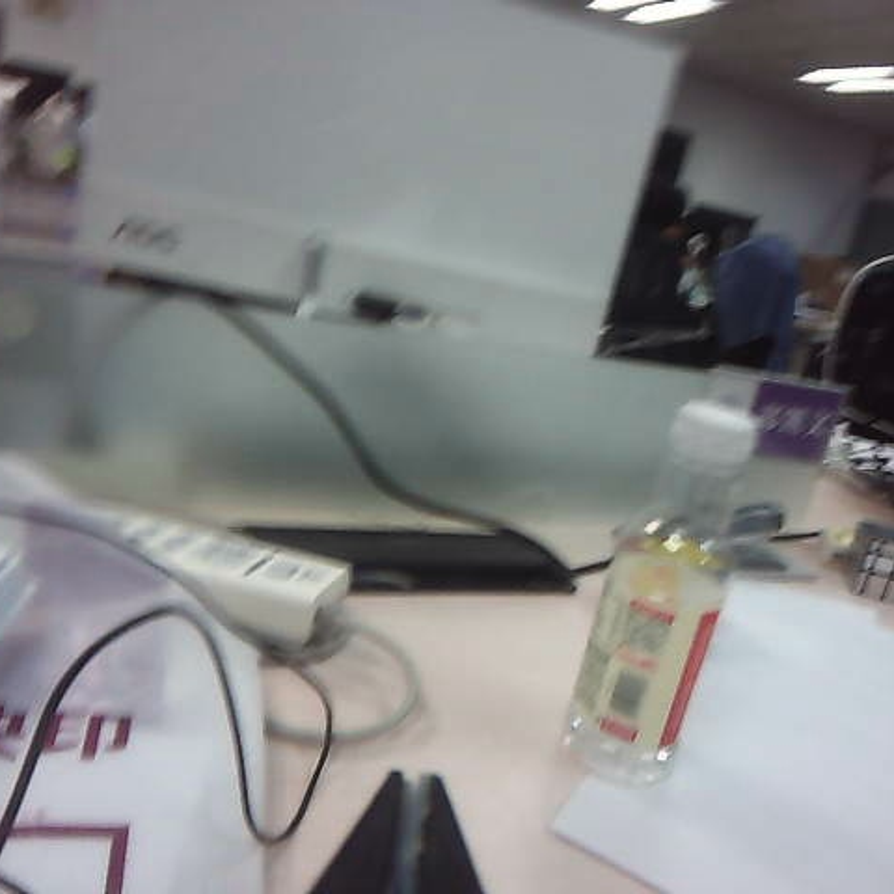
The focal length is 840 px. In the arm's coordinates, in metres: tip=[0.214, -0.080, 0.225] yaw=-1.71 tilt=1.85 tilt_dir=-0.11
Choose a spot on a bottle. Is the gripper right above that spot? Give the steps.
Bottle: pixel (652, 617)
Spot straight below the gripper: below the picture
Gap right in the picture ≈ 0.104 m
Gap up in the picture ≈ 0.310 m
Picture right, in the arm's axes = (cos(yaw), sin(yaw)) = (cos(-1.71), sin(-1.71)) = (-0.139, -0.990)
Picture up, in the arm's axes = (-sin(yaw), cos(yaw)) = (0.990, -0.139)
Move = gap right × picture right + gap up × picture up = 0.104 × (-0.139, -0.990) + 0.310 × (0.990, -0.139) = (0.292, -0.146) m
Target = tip + move = (0.214, -0.080) + (0.292, -0.146) = (0.506, -0.226) m
Distance to move = √(0.292² + (-0.146)²) = 0.326 m
Lined up (within 0.02 m)? 0.326 ≥ 0.02, so no
